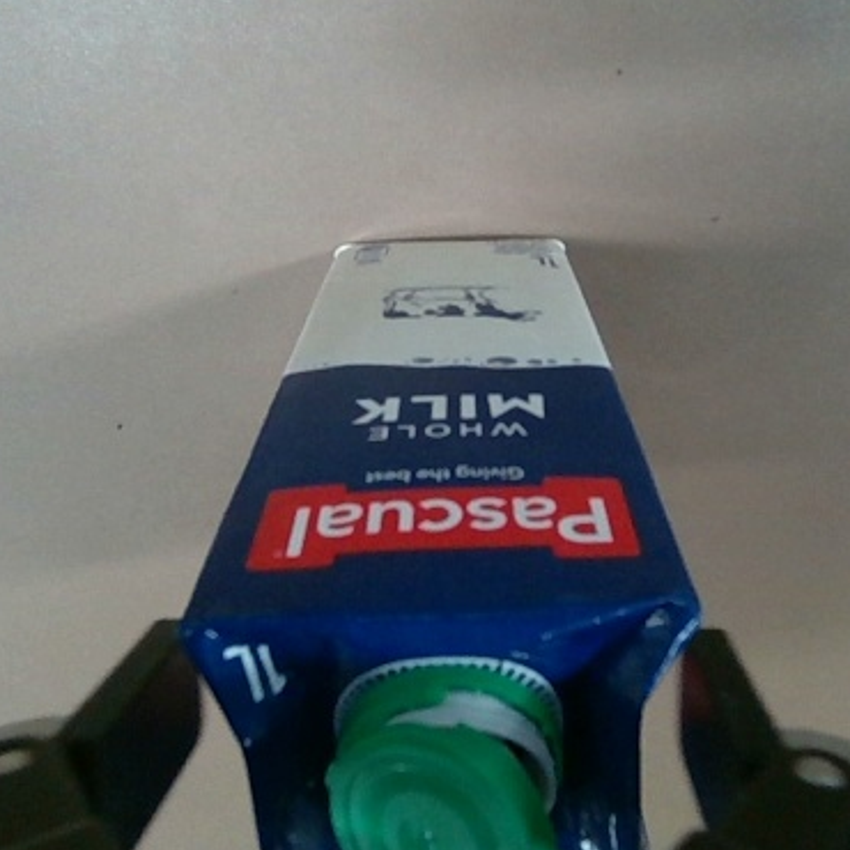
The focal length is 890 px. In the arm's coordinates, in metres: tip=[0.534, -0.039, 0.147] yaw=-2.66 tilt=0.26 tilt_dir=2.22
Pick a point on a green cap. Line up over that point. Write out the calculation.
Green cap: at (439, 805)
Where the gripper would land: (445, 375)
Offset right in the picture ≈ 0.001 m
Offset up in the picture ≈ 0.024 m, after correcting for the viewing angle (in raw pixels, the point is below the landing spot)
Picture right, in the arm's axes = (cos(yaw), sin(yaw)) = (cos(-2.66), sin(-2.66)) = (-0.886, -0.463)
Picture up, in the arm's axes = (-sin(yaw), cos(yaw)) = (0.463, -0.886)
Move = offset right × picture right + offset up × picture up = 0.001 × (-0.886, -0.463) + 0.024 × (0.463, -0.886) = (0.010, -0.022) m
Goal = tip + move = (0.534, -0.039) + (0.010, -0.022) = (0.544, -0.061) m
Distance to move = √(0.010² + (-0.022)²) = 0.024 m
Lined up to begin with (within 0.02 m)? 0.024 ≥ 0.02, so no
